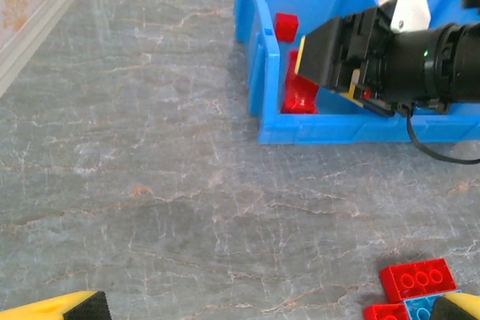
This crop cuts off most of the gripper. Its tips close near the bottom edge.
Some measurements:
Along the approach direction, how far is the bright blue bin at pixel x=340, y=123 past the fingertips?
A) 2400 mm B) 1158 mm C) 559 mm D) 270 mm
D
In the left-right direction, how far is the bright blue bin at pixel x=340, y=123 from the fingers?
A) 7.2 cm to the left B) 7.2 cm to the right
B
